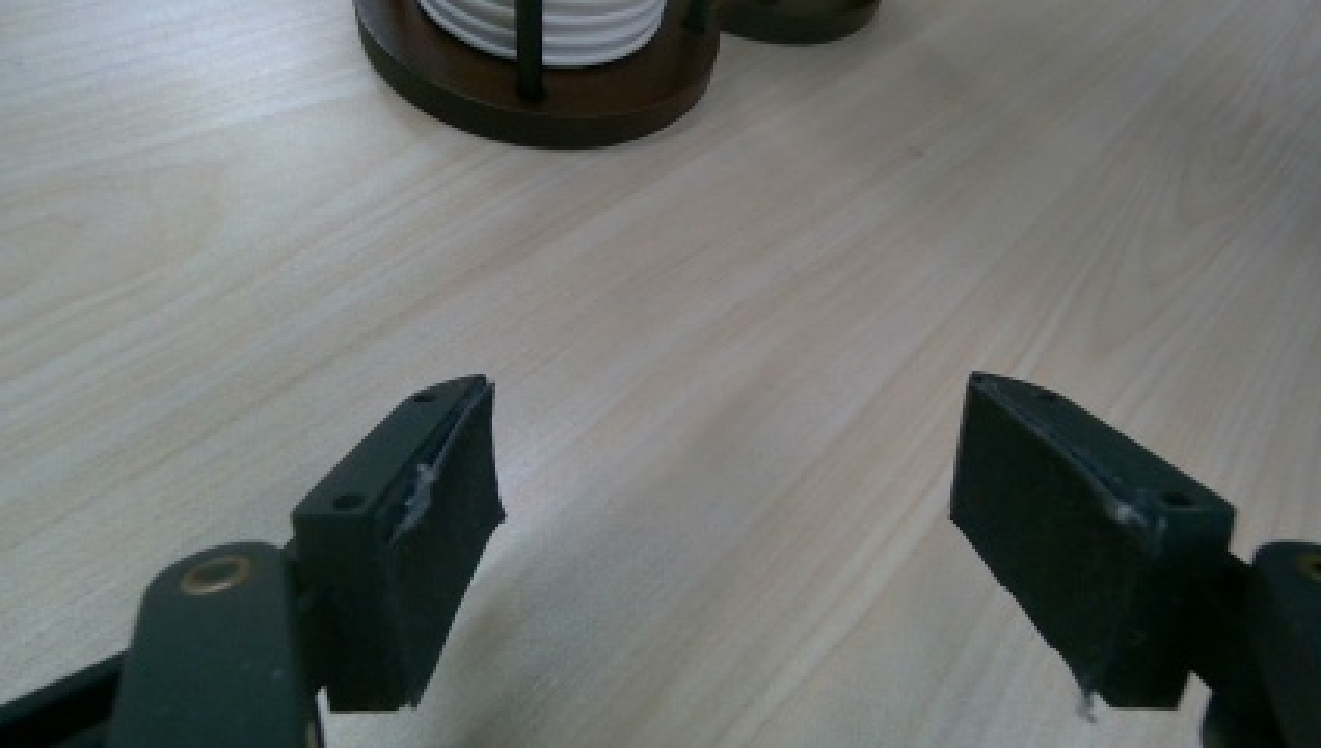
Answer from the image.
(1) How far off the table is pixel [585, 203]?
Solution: about 0 mm
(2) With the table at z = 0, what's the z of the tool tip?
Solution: about 32 mm
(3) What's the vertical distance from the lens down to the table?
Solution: about 128 mm
